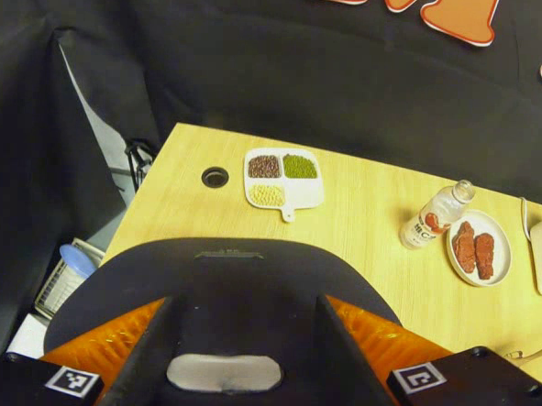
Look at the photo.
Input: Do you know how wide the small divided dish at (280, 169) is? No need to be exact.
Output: 16 cm wide.
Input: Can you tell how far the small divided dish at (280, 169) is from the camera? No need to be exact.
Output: Roughly 62 cm.
